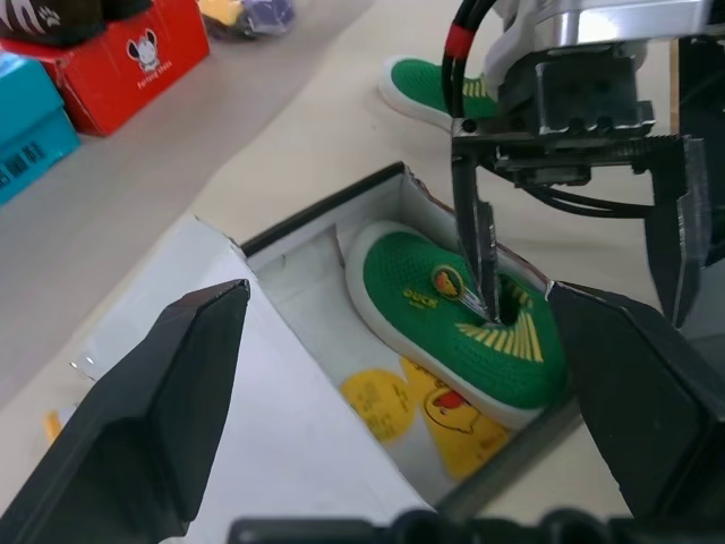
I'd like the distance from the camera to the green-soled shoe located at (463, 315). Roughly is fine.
The green-soled shoe located at (463, 315) appears at a camera distance of 26 cm.
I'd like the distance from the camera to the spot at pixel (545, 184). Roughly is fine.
The spot at pixel (545, 184) appears at a camera distance of 21 cm.
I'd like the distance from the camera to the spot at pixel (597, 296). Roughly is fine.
The spot at pixel (597, 296) appears at a camera distance of 8 cm.
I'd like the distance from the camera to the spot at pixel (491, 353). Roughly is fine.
The spot at pixel (491, 353) appears at a camera distance of 24 cm.
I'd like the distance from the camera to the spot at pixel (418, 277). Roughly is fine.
The spot at pixel (418, 277) appears at a camera distance of 27 cm.
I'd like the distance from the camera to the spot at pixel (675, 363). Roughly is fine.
The spot at pixel (675, 363) appears at a camera distance of 7 cm.
